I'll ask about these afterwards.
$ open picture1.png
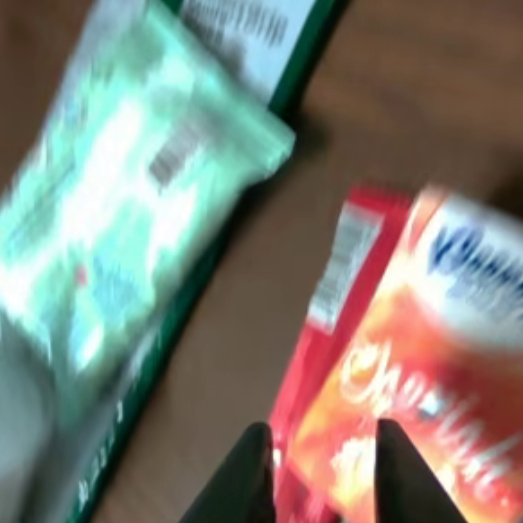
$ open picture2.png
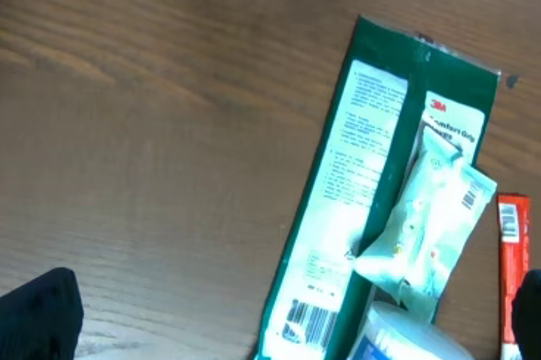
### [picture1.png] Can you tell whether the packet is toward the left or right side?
left

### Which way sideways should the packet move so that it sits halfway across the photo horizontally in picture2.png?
left

